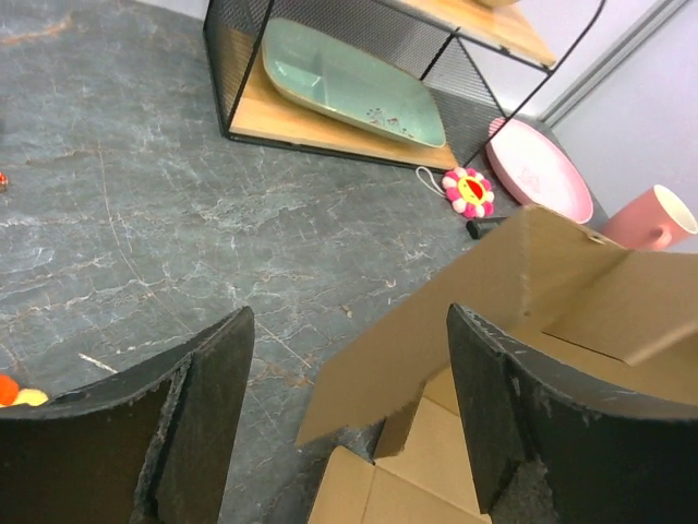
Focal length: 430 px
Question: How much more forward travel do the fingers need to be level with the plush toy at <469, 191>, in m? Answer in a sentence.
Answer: Measured along the approach axis, the fingertips are short of the plush toy at <469, 191> by 0.306 metres.

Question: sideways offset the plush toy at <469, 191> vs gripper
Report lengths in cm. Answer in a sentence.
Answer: The TCP must translate sideways to align with the plush toy at <469, 191>, by 13.7 centimetres to the right.

